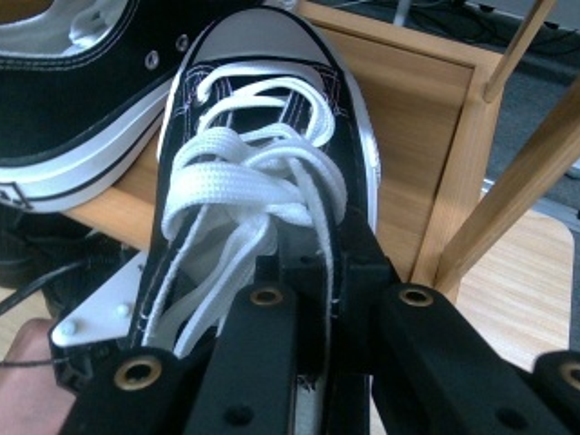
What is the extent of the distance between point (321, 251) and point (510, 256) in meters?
0.39

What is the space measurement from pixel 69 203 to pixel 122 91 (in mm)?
57

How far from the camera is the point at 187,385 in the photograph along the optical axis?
0.190 feet

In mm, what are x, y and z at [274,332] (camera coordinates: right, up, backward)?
(-3, -19, -63)

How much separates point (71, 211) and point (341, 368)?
0.15 meters

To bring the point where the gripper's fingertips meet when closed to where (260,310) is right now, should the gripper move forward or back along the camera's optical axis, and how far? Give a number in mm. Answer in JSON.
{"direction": "back", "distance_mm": 44}

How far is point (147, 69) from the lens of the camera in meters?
0.18

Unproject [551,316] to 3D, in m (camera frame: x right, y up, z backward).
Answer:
(0.243, -0.092, -0.371)

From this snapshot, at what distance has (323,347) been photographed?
0.08m

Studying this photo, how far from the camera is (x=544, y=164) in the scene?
0.342 feet

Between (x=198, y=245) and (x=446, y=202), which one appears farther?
(x=446, y=202)

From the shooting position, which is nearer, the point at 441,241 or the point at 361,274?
the point at 361,274

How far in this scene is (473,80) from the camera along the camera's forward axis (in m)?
0.26

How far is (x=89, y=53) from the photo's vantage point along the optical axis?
156 millimetres

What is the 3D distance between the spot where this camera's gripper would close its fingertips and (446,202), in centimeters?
11.1

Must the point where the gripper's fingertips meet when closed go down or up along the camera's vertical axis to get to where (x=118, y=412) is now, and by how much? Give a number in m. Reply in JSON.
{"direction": "down", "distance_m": 0.019}

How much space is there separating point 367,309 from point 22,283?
349mm

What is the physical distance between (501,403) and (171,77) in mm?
197

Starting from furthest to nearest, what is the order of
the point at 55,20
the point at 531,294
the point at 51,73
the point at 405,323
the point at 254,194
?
the point at 531,294, the point at 55,20, the point at 51,73, the point at 254,194, the point at 405,323

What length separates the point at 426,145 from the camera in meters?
0.22

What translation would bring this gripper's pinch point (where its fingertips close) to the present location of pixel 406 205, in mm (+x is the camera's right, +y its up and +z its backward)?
(53, 12, -86)

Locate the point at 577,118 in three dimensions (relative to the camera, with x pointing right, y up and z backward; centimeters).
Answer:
(6.9, 2.4, -9.5)

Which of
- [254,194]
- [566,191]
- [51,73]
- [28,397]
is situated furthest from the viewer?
[566,191]

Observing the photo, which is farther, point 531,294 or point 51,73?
point 531,294

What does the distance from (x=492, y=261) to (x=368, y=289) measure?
0.37 metres

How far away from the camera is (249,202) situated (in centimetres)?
9.5

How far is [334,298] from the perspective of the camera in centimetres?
8.3
